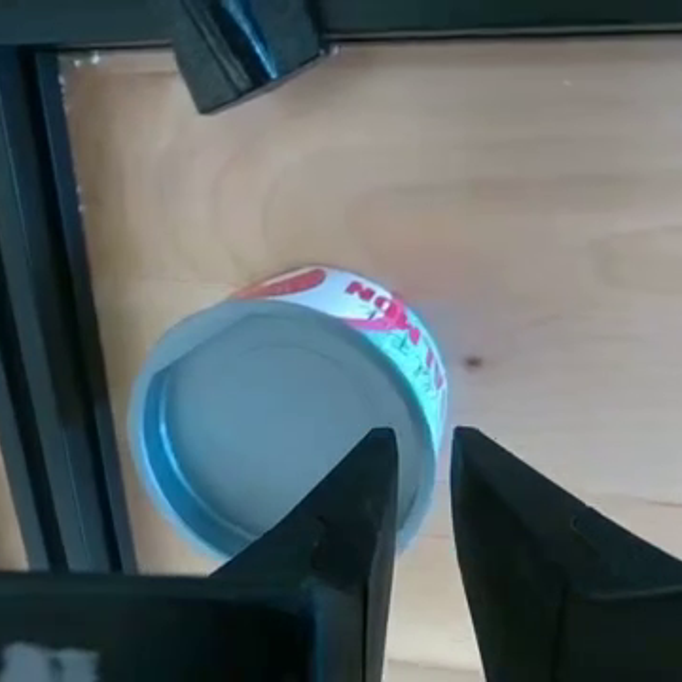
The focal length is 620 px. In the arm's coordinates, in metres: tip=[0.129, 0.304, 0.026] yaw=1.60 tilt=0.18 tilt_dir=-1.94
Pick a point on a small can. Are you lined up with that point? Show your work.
Small can: pixel (302, 366)
Going straight down, the gripper lands at: (423, 438)
Gap right in the picture ≈ -0.024 m
Gap up in the picture ≈ 0.012 m
Picture right, in the arm's axes = (cos(yaw), sin(yaw)) = (cos(1.60), sin(1.60)) = (-0.029, 1.000)
Picture up, in the arm's axes = (-sin(yaw), cos(yaw)) = (-1.000, -0.029)
Move = gap right × picture right + gap up × picture up = -0.024 × (-0.029, 1.000) + 0.012 × (-1.000, -0.029) = (-0.011, -0.024) m
New position = tip + move = (0.129, 0.304) + (-0.011, -0.024) = (0.118, 0.280) m
Length of the move = √((-0.011)² + (-0.024)²) = 0.026 m
Lined up (within 0.02 m)? 0.026 ≥ 0.02, so no
